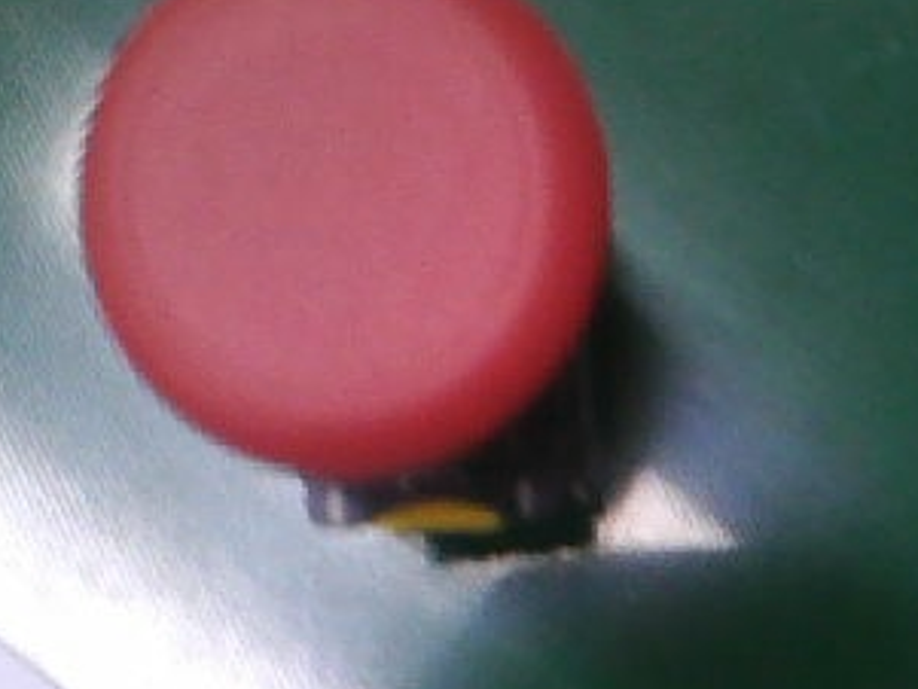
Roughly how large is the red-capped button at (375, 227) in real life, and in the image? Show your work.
Actual size ≈ 3.5 cm
Edges: (154, 6), (538, 390)
Apparent size = √((538 - 154)² + (390 - 6)²) = 543 px
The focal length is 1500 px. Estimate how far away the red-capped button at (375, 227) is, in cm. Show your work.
Depth = focal length × actual size / apparent size = 1500 × 3.5 / 543 = 9.7 cm
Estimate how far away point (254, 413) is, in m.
0.096
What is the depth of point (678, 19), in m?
0.180
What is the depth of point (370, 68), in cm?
9.5
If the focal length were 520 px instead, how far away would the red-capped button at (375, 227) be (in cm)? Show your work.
Depth = focal length × actual size / apparent size = 520 × 3.5 / 543 = 3.4 cm
